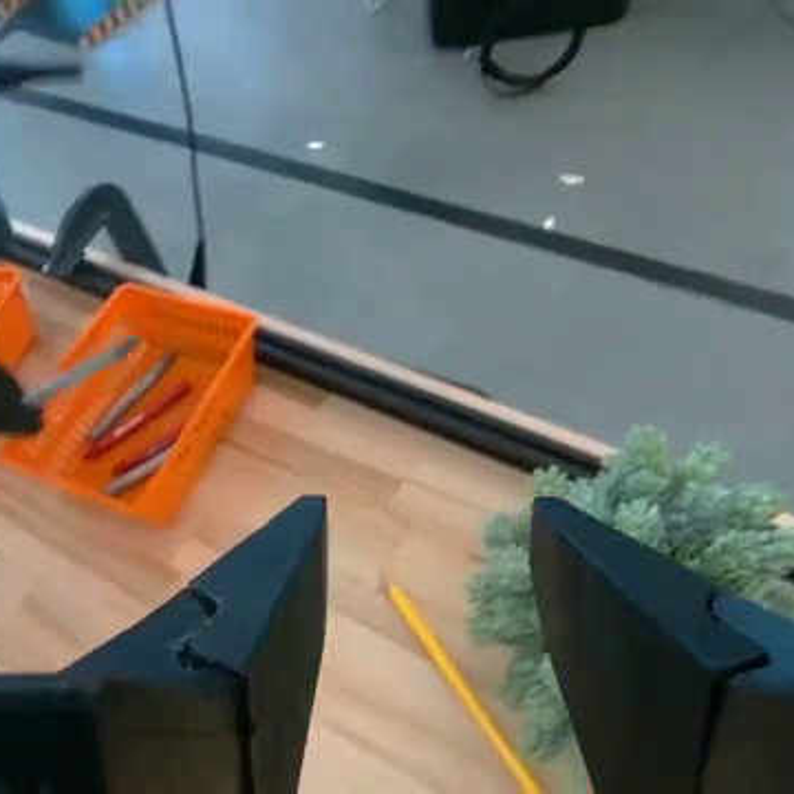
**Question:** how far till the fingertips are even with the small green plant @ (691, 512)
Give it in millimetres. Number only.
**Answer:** 154

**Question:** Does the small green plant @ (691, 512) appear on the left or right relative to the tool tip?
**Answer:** right

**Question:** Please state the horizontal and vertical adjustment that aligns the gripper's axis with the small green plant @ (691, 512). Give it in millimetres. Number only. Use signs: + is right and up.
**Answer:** 117, -85

